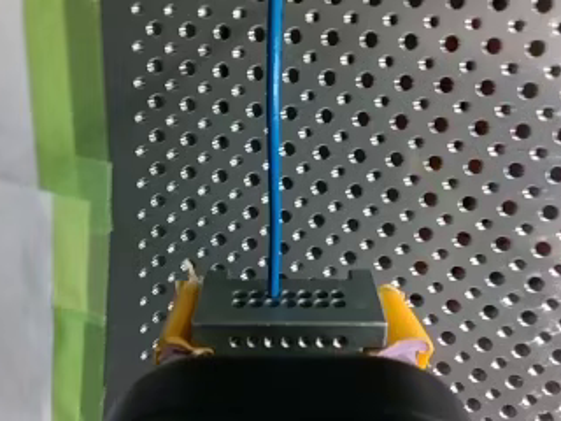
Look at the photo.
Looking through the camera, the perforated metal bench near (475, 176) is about 28 centimeters away.
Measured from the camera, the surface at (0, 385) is 40 centimeters away.
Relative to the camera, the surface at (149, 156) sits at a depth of 32 centimeters.
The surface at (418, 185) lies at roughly 29 centimeters from the camera.
